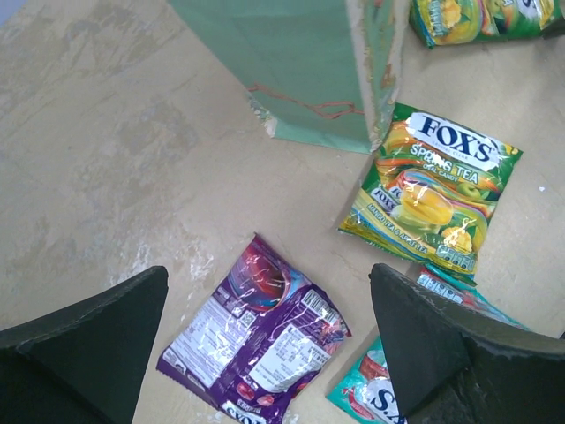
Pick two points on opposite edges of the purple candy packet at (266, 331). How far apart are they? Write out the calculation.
Actual size ≈ 14.5 cm
Edges: (209, 403), (308, 279)
Size in the image = √((308 - 209)² + (403 - 279)²) = 159 px
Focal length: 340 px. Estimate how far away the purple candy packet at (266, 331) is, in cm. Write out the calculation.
Depth = focal length × actual size / size in the image = 340 × 14.5 / 159 = 31.0 cm
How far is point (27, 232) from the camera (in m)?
0.374
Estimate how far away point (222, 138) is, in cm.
37.8
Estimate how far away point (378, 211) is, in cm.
33.0
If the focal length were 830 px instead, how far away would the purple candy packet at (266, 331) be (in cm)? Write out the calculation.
Depth = focal length × actual size / size in the image = 830 × 14.5 / 159 = 75.7 cm
